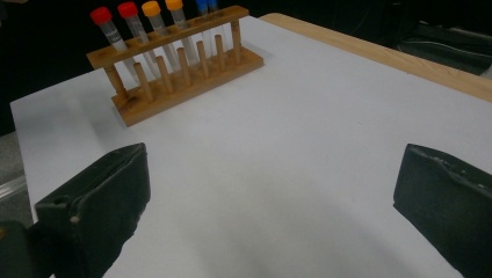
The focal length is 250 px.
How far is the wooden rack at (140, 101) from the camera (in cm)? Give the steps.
Actual size ≈ 20.1 cm
Edge pixels: (113, 88), (240, 45)
Size in the image = √((240 - 113)² + (88 - 45)²) = 134 px
Depth = focal length × actual size / size in the image = 250 × 20.1 / 134 = 37.5 cm
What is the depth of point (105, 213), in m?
0.06
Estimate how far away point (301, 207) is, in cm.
23.9
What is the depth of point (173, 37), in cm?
34.5
